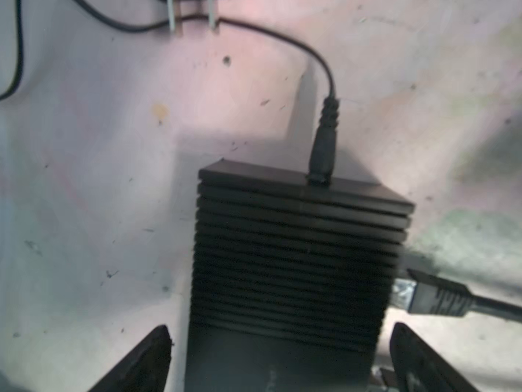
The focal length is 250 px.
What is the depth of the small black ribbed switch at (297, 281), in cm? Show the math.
Actual size ≈ 6.5 cm
Opposite edges: (193, 275), (391, 288)
Size in pixels = √((391 − 193)² + (288 − 275)²) = 198 px
Depth = focal length × actual size ÷ size in pixels = 250 × 6.5 ÷ 198 = 8.2 cm
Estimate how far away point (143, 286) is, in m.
0.115
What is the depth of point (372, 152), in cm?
9.8
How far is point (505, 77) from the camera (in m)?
0.091
